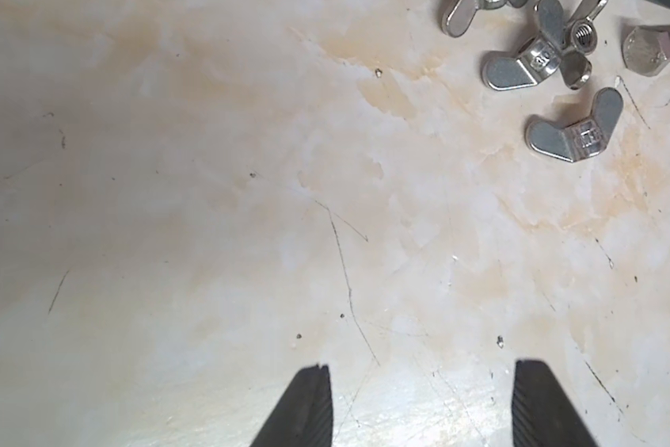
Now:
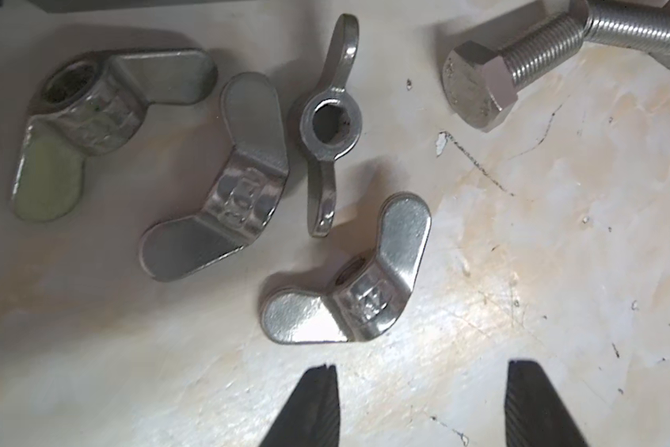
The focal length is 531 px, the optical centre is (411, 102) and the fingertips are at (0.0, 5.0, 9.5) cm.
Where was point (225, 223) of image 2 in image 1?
[529, 66]
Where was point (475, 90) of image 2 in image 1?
[650, 48]
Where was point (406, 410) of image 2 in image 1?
[584, 227]
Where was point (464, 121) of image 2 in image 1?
[633, 71]
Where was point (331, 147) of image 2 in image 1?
[583, 48]
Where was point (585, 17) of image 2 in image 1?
out of view
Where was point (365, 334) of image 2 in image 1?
[582, 155]
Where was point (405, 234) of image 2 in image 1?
[609, 110]
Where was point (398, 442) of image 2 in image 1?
[578, 244]
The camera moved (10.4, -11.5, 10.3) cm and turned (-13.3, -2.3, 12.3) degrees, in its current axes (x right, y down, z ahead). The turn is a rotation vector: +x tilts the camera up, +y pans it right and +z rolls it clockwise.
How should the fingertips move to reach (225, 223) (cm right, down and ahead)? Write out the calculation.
Match in image 1: (529, 66)
Lens distortion: small
With the camera's turn undone = (529, 66) rotated by (13.3, 2.3, -12.3) degrees = (533, -91)
Disparity in y = -91 - 223 = -314 px
Pixels from centre = -91 - 102 = -193 px
Depth = (focal length * move down - pixels from centre * move ahead) / disparity = (531 * (-11.5) - (-193) * 10.3) / (-314) = (-6106.5 - (-1987.9)) / (-314) = -4118.6 / (-314) = 13.1 cm
Right of the camera ≈ -4.6 cm
Down from the camera ≈ 2.8 cm
From the fingertips = (right, down, depth) - fingertips = (-4.6, 2.8, 13.1) - (0.0, 5.0, 9.5) = (-4.6, -2.2, 3.6) cm
Is that point where the fingertips would close? no
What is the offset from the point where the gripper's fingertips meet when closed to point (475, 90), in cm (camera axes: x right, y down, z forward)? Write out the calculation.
Match in image 1: (650, 48)
Lens distortion: small
With the camera's turn undone = (650, 48) rotated by (13.3, 2.3, -12.3) degrees = (660, -141)
Disparity in y = -141 - 90 = -231 px
Pixels from centre = -141 - 102 = -243 px
Depth = (focal length * move down - pixels from centre * move ahead) / disparity = (531 * (-11.5) - (-243) * 10.3) / (-231) = (-6106.5 - (-2502.9)) / (-231) = -3603.6 / (-231) = 15.6 cm
Right of the camera = (x - centre x) * depth / focal length = (475 - 411) * 15.6 / 531 = 1.9 cm
Down from the camera = (y - centre y) * depth / focal length = (90 - 102) * 15.6 / 531 = -0.4 cm
From the fingertips = (right, down, depth) - fingertips = (1.9, -0.4, 15.6) - (0.0, 5.0, 9.5) = (1.9, -5.4, 6.1) cm
Is that point where the fingertips would close? no
